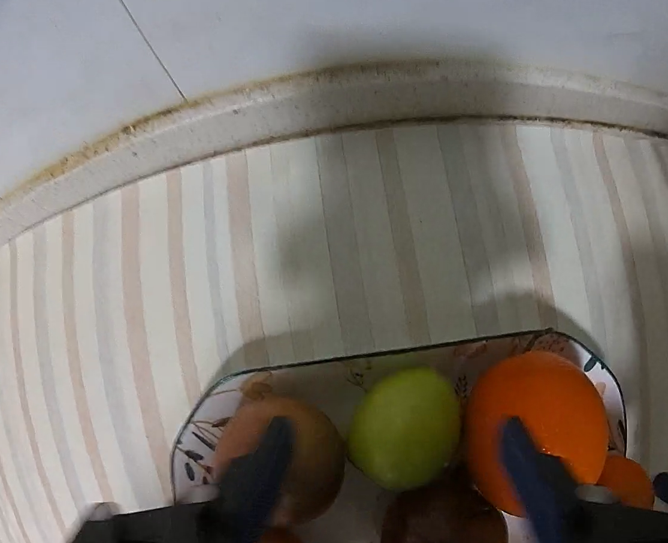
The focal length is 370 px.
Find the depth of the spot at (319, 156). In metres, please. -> 0.225 m
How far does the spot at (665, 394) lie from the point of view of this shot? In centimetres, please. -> 18.5 cm
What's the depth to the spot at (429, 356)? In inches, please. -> 6.9 in
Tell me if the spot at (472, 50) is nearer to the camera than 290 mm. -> Yes
